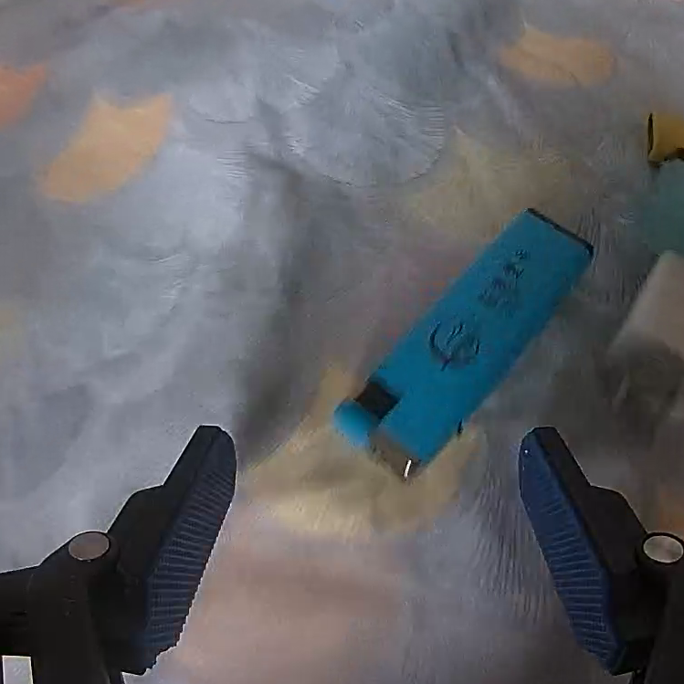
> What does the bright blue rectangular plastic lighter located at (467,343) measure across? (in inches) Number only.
0.9
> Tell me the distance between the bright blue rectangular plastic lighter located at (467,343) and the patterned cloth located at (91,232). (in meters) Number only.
0.120
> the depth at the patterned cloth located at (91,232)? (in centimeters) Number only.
16.2
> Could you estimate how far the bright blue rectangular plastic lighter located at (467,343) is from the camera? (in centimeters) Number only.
12.7
